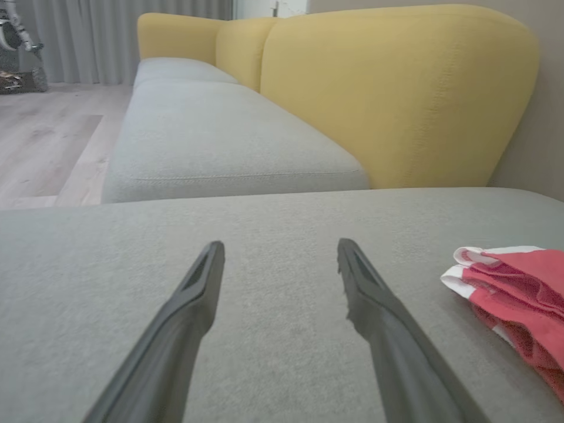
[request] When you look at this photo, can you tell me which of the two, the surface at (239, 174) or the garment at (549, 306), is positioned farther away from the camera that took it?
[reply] the surface at (239, 174)
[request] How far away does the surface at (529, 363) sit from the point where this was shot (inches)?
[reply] 7.7 inches
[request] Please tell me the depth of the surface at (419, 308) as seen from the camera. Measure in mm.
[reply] 232 millimeters
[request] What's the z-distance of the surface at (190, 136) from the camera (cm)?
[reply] 61.9 centimeters
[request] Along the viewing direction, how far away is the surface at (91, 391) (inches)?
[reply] 6.0 inches
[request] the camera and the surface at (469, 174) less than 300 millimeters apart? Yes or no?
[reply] no
